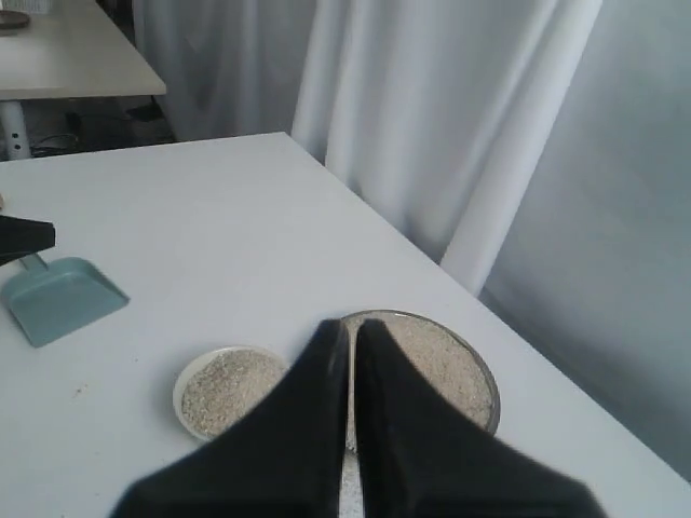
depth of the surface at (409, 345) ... 67.8 centimeters
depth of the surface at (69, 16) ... 168.8 centimeters
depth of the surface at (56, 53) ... 143.1 centimeters
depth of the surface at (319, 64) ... 107.7 centimeters
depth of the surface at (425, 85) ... 86.6 centimeters
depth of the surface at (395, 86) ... 88.5 centimeters
